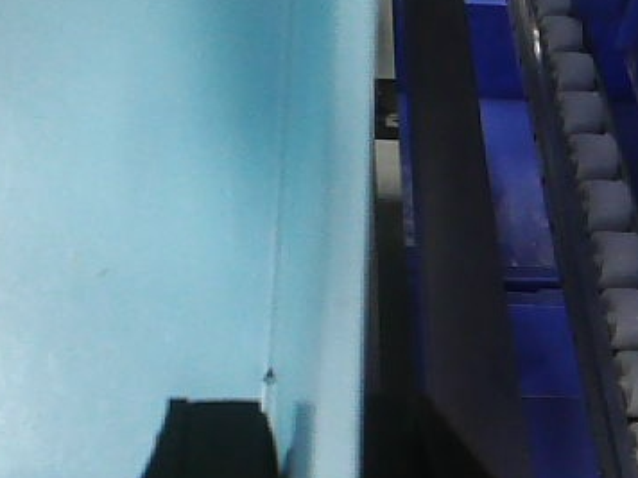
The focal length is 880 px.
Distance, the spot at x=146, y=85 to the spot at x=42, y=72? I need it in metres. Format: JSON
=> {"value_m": 0.023}
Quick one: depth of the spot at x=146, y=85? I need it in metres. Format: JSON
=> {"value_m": 0.195}
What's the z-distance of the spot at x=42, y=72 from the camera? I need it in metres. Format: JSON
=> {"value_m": 0.193}
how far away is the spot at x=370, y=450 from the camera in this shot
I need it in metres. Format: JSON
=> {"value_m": 0.093}
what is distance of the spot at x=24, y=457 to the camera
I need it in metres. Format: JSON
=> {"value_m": 0.184}
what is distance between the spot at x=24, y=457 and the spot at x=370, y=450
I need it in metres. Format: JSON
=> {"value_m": 0.115}
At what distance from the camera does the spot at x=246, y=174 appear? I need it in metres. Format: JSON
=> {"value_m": 0.194}
